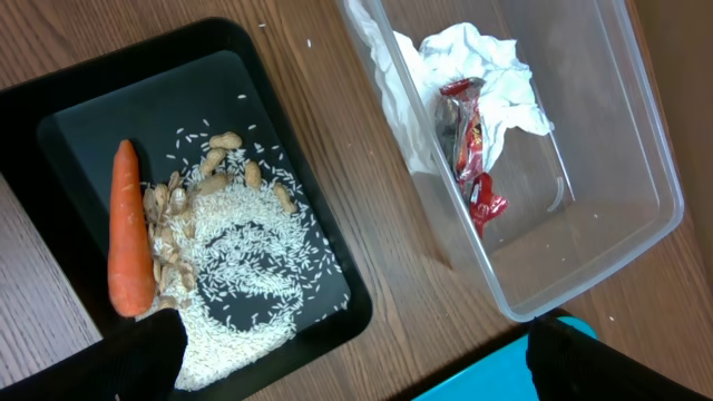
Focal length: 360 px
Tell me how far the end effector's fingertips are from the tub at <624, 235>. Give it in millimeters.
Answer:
About 307mm
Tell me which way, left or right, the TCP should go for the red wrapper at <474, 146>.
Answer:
Right
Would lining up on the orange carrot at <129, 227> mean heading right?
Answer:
No
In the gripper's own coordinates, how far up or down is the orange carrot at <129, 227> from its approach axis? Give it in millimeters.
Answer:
Down: 64mm
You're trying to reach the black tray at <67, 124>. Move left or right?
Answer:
Left
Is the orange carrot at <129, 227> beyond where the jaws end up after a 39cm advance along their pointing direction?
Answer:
No
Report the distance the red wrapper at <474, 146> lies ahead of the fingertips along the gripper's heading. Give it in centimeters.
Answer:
About 21.8cm
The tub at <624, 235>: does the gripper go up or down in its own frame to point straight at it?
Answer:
Down
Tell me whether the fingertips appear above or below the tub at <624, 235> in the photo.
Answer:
Below
